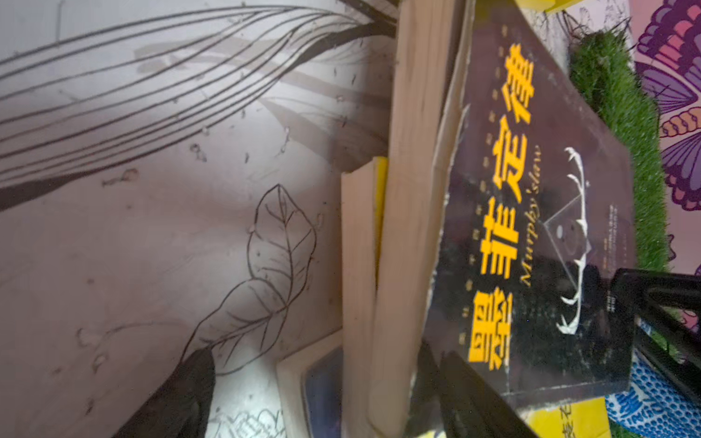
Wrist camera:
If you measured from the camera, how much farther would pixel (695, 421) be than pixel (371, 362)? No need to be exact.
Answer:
6 inches
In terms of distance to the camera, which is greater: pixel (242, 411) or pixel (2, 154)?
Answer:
Pixel (242, 411)
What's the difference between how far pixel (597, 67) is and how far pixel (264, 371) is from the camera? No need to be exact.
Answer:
7 inches
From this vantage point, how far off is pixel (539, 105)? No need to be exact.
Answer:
6 inches
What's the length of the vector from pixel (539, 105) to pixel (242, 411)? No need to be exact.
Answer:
7 inches
